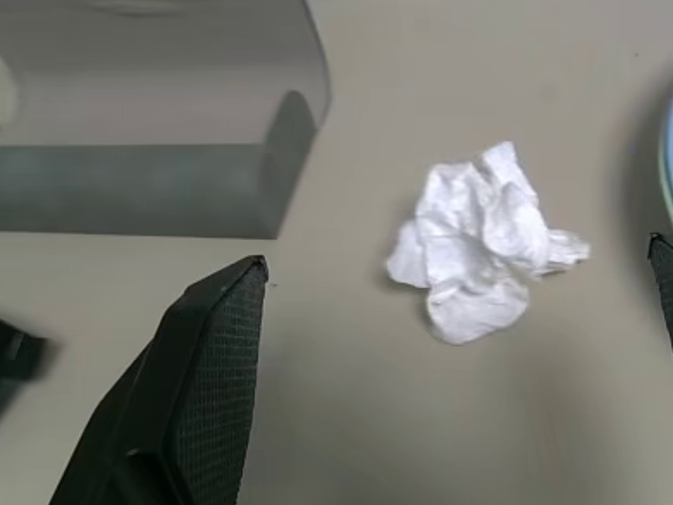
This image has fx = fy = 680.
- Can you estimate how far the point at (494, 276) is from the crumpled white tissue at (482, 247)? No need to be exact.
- 1 centimetre
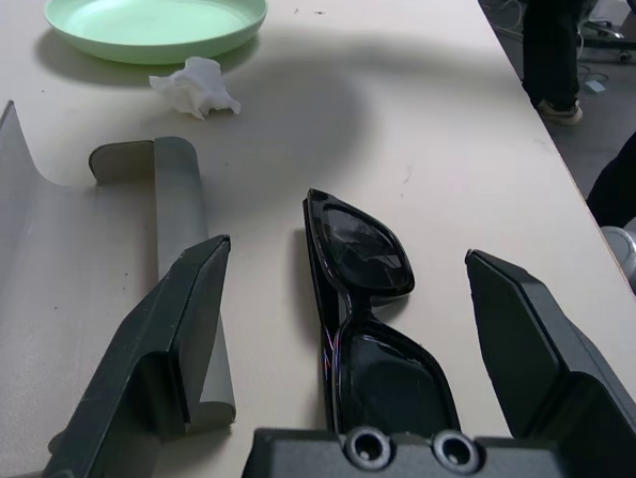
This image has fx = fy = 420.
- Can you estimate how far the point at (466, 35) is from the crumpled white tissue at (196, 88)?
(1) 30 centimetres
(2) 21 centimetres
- (1)
